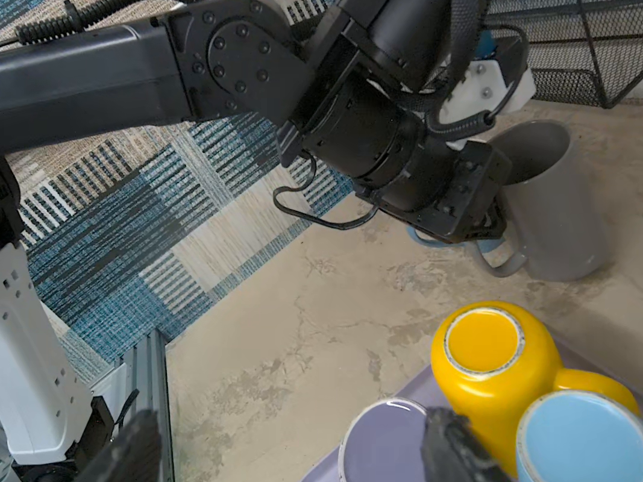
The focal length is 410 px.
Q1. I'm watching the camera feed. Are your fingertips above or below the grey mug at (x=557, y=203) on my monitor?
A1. below

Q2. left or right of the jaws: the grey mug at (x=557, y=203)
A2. right

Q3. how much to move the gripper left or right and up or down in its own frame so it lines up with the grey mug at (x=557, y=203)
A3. 8.4 inches right and 2.3 inches down

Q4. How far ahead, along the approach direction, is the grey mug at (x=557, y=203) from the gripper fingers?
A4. ~8.8 inches

